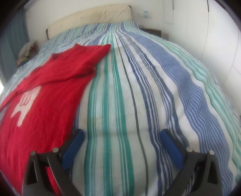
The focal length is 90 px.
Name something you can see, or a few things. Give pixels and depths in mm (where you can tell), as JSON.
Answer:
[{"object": "cream headboard", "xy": [90, 16]}, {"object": "small red sweater", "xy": [45, 96], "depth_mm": 128}]

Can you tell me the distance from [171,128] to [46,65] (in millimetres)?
420

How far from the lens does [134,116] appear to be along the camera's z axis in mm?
99

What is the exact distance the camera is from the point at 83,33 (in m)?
0.93

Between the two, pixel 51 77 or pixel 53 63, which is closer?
pixel 51 77

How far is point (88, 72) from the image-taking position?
156 mm

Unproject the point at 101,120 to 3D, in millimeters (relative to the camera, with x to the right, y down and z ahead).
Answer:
(-22, 19, 99)

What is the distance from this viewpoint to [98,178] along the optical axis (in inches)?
2.44

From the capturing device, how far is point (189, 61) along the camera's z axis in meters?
0.16

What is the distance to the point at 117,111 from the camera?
0.10 m

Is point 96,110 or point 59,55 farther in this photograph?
point 59,55

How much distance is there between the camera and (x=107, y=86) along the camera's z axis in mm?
134

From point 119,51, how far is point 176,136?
0.23 m

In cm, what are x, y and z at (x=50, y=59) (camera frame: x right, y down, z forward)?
(-29.6, -18.6, 27.0)

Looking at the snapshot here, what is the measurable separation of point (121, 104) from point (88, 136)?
0.172ft

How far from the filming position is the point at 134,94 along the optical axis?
119 millimetres

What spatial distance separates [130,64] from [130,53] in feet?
0.19

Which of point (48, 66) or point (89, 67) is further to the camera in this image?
point (48, 66)
